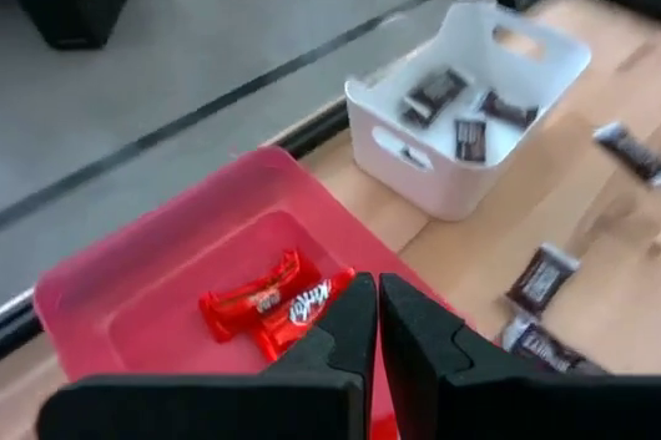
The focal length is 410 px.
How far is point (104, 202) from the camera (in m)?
1.409
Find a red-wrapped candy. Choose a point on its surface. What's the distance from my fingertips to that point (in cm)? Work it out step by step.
Where the fingertips would meet: at (377, 290), depth ~ 11.0 cm
Red-wrapped candy: at (232, 309), depth ~ 28.2 cm
Forward = object depth - fingertip depth = 28.2 - 11.0 = 17.2 cm
Right of the fingertips ~ -8.5 cm
Down from the fingertips ~ 4.4 cm
Straight-line distance = sqrt(forward**2 + right**2 + down**2) = sqrt(17.2**2 + (-8.5)**2 + 4.4**2) = 19.7 cm
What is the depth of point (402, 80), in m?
0.382
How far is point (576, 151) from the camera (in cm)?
39.0
